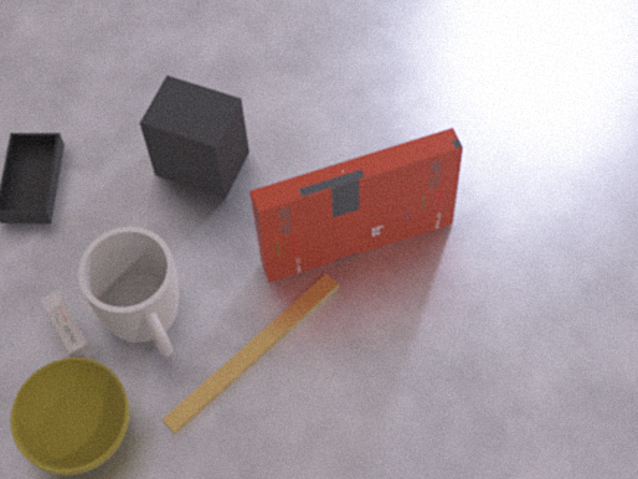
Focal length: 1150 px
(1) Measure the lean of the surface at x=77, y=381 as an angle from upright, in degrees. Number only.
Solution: 36
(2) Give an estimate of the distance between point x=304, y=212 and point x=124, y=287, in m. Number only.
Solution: 0.196
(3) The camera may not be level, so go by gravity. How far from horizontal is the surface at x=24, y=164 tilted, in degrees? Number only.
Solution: 0
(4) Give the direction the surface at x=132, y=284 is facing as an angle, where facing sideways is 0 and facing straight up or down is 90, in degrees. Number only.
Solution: 89
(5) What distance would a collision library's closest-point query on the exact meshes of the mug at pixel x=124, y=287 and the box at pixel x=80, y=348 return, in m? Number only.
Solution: 0.018
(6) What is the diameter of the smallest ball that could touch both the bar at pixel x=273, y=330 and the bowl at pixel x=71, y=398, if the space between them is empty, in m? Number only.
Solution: 0.031
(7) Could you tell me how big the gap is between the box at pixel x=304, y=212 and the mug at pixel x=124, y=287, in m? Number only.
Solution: 0.076
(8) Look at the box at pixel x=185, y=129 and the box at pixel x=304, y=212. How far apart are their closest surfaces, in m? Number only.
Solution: 0.077
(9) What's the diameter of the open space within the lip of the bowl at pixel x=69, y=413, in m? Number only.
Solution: 0.095
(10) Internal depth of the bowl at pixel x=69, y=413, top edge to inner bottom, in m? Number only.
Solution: 0.035
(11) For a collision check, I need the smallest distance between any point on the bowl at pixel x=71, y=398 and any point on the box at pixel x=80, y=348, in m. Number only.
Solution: 0.004
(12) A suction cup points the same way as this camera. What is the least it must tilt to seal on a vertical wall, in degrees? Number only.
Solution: 62
